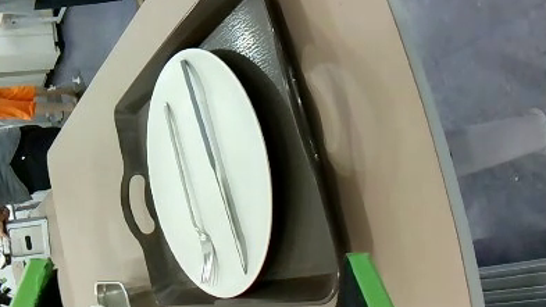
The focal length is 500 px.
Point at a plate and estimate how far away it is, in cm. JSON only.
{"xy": [238, 134], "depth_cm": 45.3}
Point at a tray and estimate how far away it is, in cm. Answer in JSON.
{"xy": [231, 22], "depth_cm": 47.3}
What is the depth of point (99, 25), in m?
3.393
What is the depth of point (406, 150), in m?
0.316
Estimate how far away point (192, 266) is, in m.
0.565
